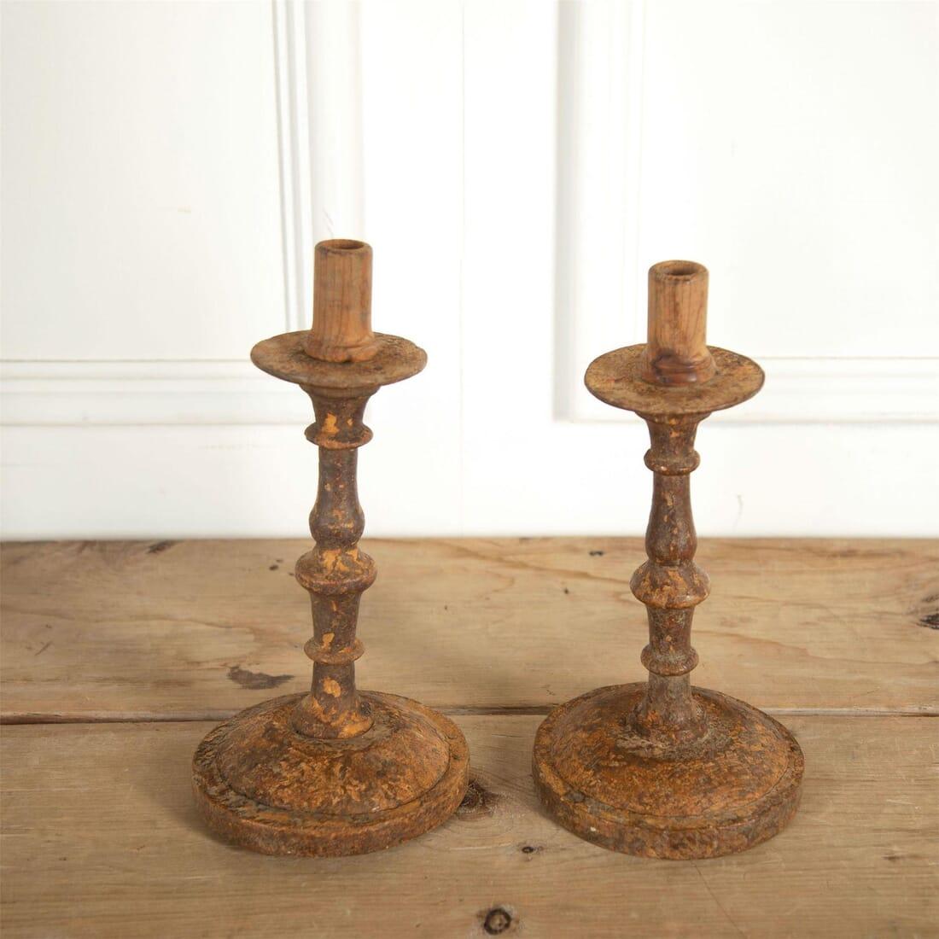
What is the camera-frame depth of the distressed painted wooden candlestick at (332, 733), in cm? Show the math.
Edge pixels: (332, 240), (328, 854)
Real size parallel to the image plane ≈ 35.2 cm
Size in pixels = √((332 − 328)² + (854 − 240)²) = 614 px
Focal length ≈ 1350 px
Distance = focal length × real size / size in pixels = 1350 × 35.2 / 614 = 77.4 cm
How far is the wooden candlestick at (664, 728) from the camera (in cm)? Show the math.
Edge pixels: (668, 260), (668, 860)
Real size parallel to the image plane ≈ 34.7 cm
Size in pixels = 860 − 260 = 600 px
Distance = focal length × real size / size in pixels = 1350 × 34.7 / 600 = 78.1 cm
